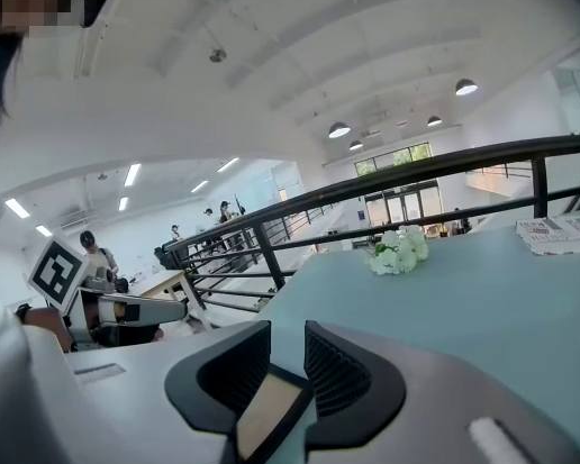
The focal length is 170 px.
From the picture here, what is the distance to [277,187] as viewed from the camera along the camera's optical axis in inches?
201.27

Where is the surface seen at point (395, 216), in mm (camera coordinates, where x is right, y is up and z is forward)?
(3901, 602, 5734)

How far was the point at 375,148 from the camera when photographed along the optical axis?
5.143 m

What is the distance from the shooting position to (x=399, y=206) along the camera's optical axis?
557.5 centimetres

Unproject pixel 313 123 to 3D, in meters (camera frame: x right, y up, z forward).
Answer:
(0.687, 3.207, 4.501)

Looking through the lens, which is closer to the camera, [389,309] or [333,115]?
[389,309]

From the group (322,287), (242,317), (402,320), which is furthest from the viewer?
(242,317)

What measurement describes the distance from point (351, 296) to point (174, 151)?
263.2 cm

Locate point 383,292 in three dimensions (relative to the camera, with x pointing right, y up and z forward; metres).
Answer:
(0.206, -0.131, 0.331)

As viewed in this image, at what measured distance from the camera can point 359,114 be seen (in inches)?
168.91

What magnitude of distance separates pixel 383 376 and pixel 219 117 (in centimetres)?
347.3

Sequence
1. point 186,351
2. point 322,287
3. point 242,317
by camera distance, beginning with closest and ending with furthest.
point 186,351
point 322,287
point 242,317

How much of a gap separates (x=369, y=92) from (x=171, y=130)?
4494 millimetres

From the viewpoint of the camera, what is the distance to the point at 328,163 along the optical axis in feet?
19.836

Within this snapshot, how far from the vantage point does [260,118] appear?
3.399 metres

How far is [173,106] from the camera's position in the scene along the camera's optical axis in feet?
5.953

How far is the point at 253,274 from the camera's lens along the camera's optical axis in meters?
1.124

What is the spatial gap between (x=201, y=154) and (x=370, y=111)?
483.7 centimetres

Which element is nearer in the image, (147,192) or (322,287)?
(322,287)

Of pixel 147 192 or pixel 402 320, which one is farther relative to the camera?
pixel 147 192

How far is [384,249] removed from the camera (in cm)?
38.7

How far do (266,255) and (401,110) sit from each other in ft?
19.665

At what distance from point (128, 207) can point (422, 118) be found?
916.3 centimetres
